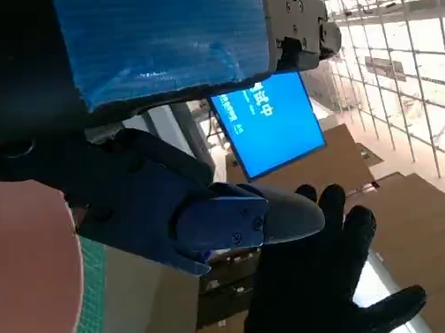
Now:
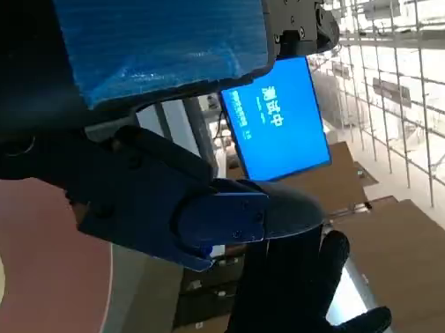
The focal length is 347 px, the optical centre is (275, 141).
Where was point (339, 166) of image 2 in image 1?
[339, 148]
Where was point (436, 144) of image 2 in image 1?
[435, 114]
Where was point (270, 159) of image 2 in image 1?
[264, 150]
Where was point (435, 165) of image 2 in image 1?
[437, 135]
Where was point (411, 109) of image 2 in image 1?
[406, 83]
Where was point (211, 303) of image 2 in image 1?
[229, 301]
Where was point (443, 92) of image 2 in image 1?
[436, 61]
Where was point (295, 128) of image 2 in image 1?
[286, 116]
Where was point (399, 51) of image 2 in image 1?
[387, 26]
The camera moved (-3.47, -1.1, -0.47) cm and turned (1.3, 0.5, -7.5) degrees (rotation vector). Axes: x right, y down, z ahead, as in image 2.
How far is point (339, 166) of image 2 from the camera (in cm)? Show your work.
In image 1: (339, 148)
Lens distortion: small
Without the rotation = (339, 148) rotated by (-1.3, -0.5, 7.5) degrees = (334, 164)
Disparity in x = 334 - 339 = -5 px, too small to triangulate
Depth by eye ≈ 392.3 cm
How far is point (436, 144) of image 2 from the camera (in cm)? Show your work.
In image 1: (435, 114)
Lens distortion: small
Without the rotation = (435, 114) rotated by (-1.3, -0.5, 7.5) degrees = (433, 143)
Disparity in x = 433 - 436 = -3 px, too small to triangulate
Depth by eye ≈ 369.0 cm
